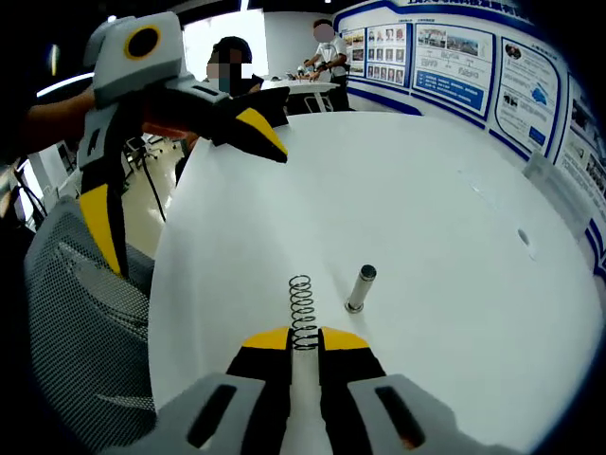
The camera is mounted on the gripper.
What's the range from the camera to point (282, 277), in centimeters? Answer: 19
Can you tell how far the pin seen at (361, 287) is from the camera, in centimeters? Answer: 14
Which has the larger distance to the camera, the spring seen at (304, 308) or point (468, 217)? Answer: point (468, 217)
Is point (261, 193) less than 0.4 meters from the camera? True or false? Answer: true
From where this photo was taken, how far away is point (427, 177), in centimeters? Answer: 32
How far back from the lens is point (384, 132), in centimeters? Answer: 49
